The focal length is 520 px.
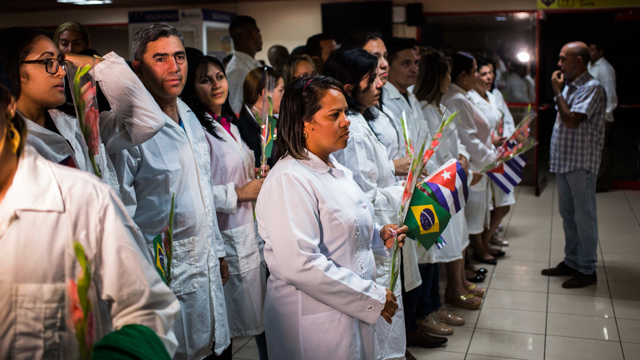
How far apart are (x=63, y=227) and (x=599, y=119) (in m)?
4.24

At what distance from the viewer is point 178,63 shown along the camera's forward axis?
6.82 ft

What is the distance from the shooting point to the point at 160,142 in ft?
6.61

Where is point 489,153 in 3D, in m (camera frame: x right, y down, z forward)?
(1.38, -0.22, 4.27)

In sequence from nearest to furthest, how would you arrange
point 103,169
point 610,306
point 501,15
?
point 103,169, point 610,306, point 501,15

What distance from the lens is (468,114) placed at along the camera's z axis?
423 centimetres

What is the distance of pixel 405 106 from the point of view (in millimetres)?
3363

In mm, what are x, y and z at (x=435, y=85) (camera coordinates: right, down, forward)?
(856, -698, 3871)

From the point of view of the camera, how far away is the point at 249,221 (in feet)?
8.40

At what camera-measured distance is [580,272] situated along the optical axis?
420 cm

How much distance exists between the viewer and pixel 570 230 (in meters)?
4.36

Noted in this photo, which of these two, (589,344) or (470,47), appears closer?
(589,344)

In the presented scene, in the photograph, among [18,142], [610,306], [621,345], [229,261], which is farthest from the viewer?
[610,306]

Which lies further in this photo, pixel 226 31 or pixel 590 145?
pixel 226 31

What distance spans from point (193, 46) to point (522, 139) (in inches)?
219

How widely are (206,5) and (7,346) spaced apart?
9283 mm

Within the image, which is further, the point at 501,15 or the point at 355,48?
the point at 501,15

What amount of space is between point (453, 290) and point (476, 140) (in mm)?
1221

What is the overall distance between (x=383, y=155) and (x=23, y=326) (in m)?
1.91

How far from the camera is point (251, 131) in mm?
2824

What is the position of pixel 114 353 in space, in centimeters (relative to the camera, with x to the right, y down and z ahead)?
(-37, 31, 94)

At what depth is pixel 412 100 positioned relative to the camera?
11.5ft

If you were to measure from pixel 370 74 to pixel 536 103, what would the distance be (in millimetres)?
6312
